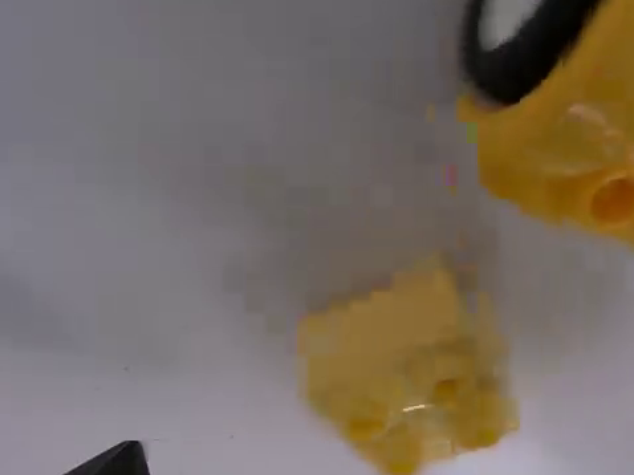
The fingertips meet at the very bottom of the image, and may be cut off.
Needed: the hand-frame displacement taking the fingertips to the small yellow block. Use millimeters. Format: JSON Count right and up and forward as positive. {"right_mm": 0, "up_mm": 16, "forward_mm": 7}
